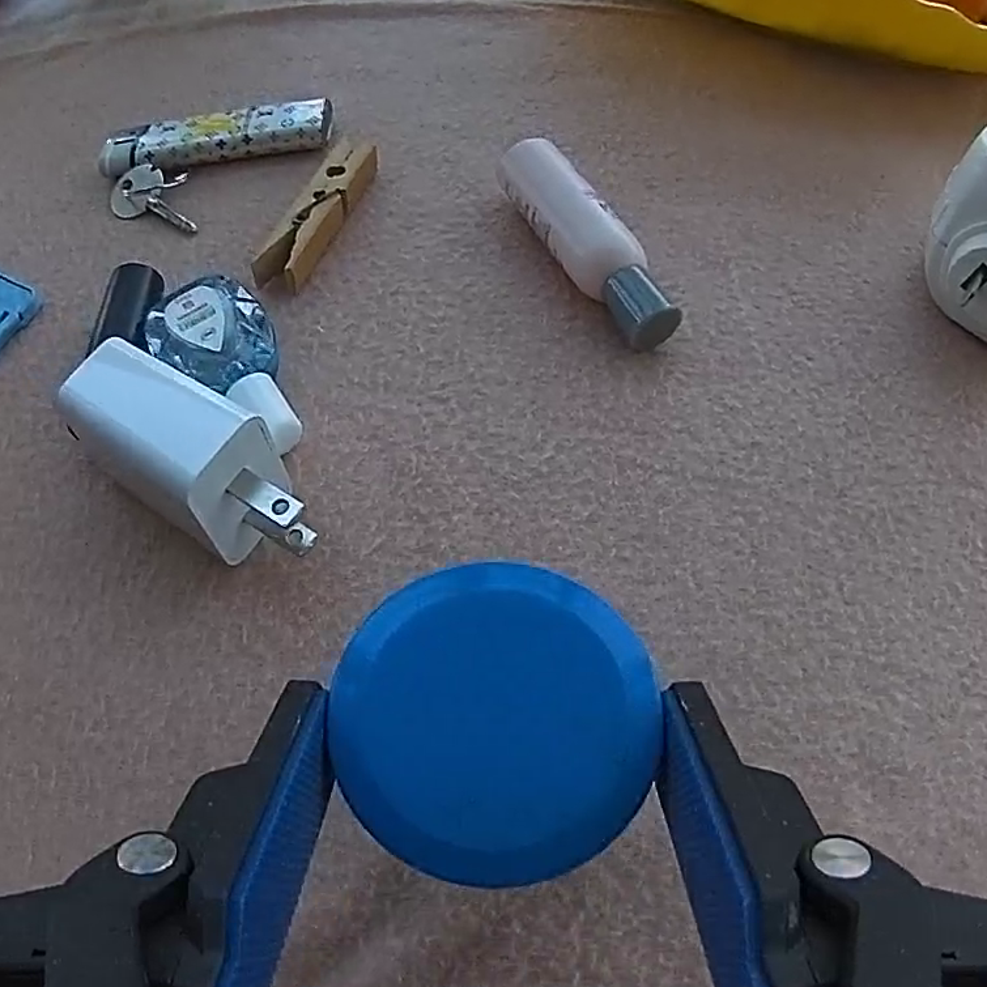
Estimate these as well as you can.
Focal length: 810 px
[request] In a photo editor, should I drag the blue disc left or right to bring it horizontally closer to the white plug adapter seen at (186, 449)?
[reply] Left.
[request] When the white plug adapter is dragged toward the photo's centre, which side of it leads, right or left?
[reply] Right.
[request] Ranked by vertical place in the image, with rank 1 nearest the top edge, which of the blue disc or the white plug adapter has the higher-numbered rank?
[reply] The blue disc.
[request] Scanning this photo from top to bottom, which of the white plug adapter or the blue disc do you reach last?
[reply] The blue disc.
